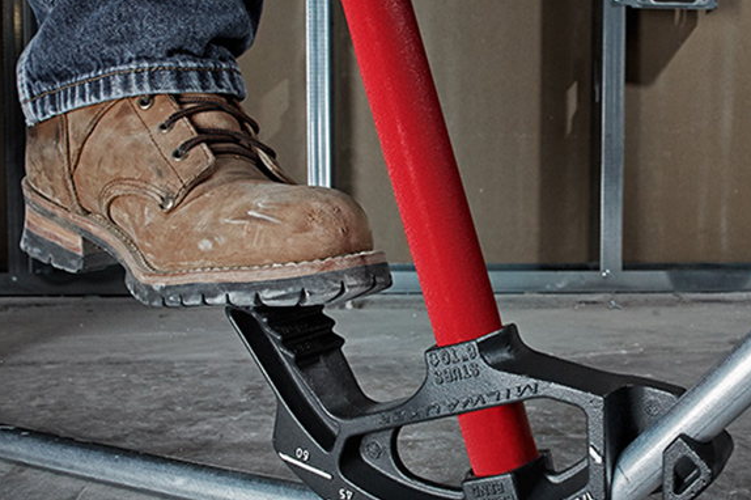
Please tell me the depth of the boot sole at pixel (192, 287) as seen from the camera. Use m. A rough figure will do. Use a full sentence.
Along the camera's viewing axis, the boot sole at pixel (192, 287) is 0.70 metres out.
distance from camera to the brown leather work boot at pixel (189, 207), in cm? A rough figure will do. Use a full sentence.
Relative to the camera, the brown leather work boot at pixel (189, 207) sits at a depth of 72 centimetres.
